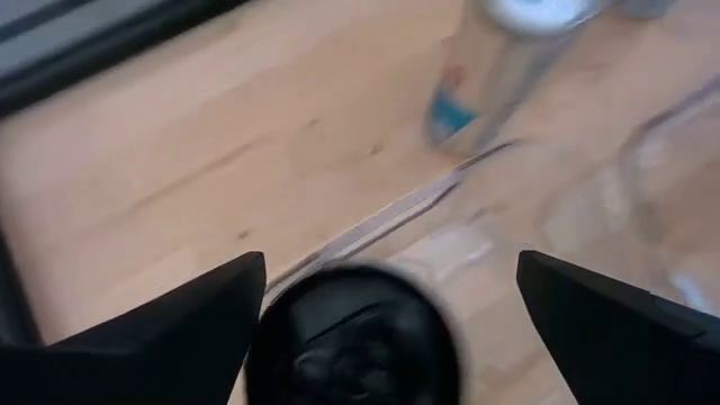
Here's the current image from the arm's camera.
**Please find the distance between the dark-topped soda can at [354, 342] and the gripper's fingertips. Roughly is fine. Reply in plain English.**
15 cm in a straight line.

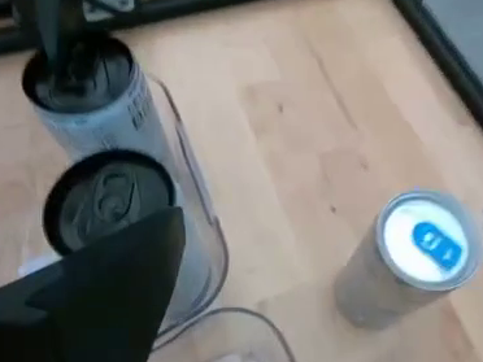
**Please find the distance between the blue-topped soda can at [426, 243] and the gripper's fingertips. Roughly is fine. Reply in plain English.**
11 cm in a straight line.

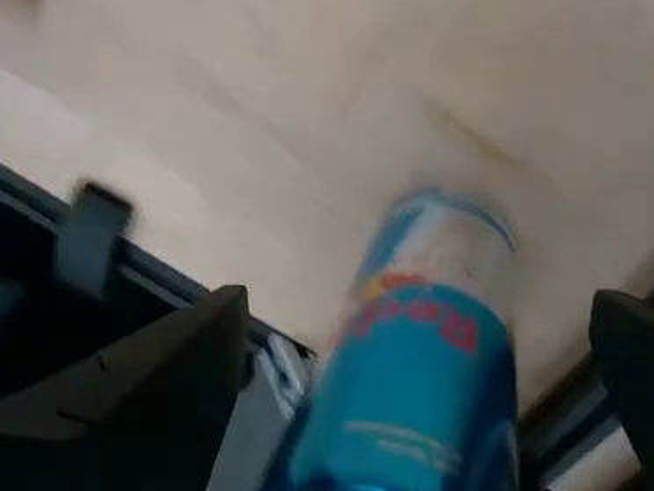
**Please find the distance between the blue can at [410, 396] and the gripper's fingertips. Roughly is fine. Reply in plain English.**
3 cm in a straight line.

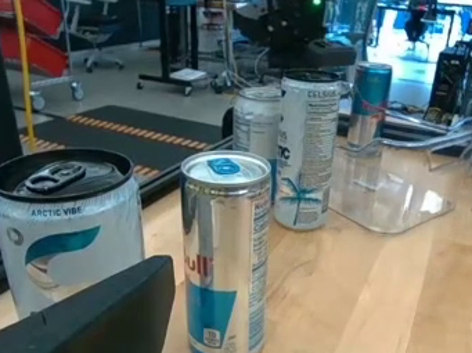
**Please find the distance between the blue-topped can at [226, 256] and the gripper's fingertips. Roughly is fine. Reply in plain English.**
16 cm in a straight line.

